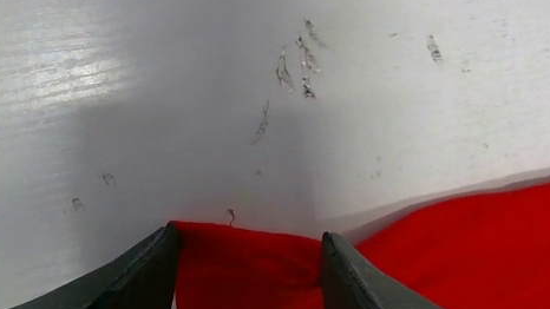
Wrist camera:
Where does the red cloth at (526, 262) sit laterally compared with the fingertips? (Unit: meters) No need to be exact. 0.11 right
